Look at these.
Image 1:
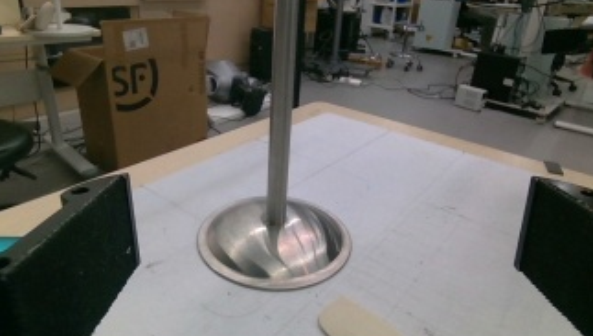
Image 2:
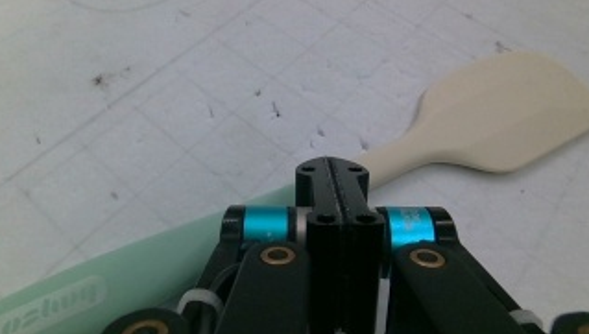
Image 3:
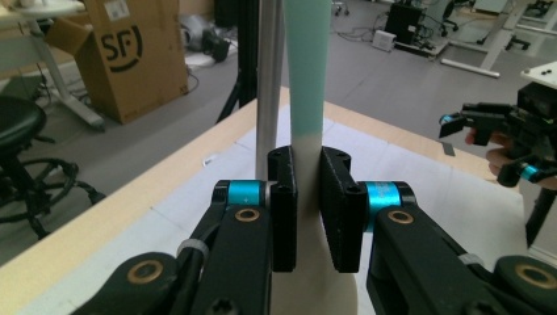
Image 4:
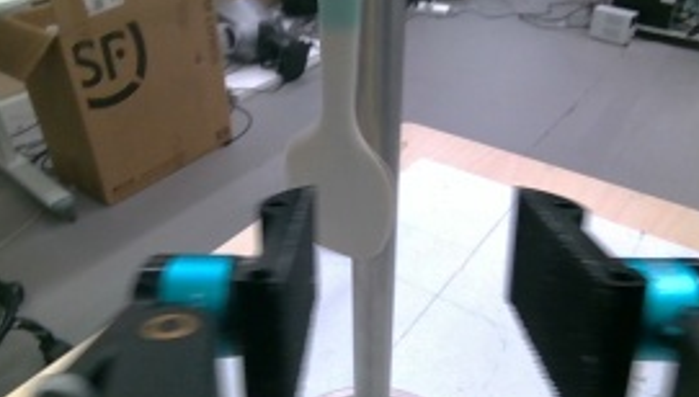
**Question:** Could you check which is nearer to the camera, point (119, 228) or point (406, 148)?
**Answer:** point (406, 148)

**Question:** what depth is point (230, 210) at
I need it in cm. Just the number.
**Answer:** 174

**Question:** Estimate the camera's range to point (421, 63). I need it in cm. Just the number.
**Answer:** 281

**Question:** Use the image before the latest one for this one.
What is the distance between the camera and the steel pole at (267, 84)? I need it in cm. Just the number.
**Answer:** 24

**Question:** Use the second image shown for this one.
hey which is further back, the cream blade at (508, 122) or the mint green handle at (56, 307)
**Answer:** cream blade

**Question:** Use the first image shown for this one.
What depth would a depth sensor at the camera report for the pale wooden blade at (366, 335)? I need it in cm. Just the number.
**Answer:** 29

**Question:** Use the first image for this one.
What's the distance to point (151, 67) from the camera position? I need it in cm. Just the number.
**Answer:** 173

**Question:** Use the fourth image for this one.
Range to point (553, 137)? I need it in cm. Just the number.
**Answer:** 215

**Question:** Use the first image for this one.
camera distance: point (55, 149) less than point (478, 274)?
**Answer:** no

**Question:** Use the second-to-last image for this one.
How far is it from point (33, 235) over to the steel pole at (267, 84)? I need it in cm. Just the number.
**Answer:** 133

